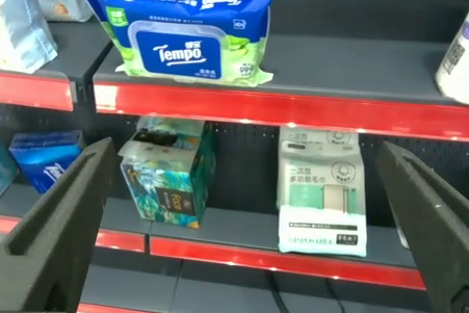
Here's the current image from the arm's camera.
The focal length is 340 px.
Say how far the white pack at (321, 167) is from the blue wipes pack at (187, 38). 432 mm
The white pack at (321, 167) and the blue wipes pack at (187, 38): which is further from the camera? The white pack
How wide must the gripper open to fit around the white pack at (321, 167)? 166 mm
